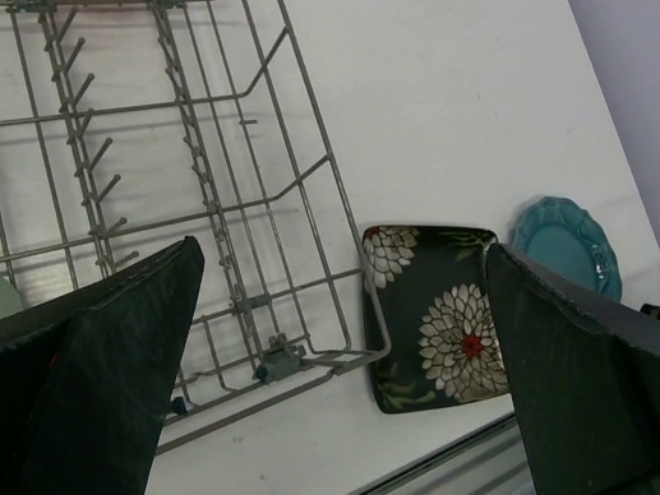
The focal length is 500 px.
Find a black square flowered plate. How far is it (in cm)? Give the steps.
Pixel: (424, 271)
Opposite edges: (426, 226), (441, 406)
Size in the image = sqrt((441 - 426)^2 + (406 - 226)^2) = 181 px
Physical size ≈ 19.4 cm
Depth = focal length * physical size / size in the image = 500 * 19.4 / 181 = 53.6 cm
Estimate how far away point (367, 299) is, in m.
0.519
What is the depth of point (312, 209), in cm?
54.0
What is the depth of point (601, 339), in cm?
7.8
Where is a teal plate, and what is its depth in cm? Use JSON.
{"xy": [558, 234], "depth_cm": 69.5}
